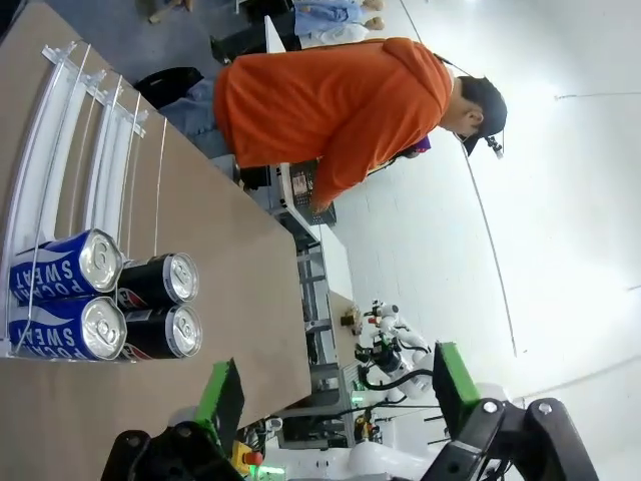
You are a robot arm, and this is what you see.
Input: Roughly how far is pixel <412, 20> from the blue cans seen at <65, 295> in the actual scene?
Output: 6.2 m
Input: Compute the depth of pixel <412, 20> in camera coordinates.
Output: 4.9 m
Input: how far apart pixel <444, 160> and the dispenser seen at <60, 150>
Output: 4.9 m
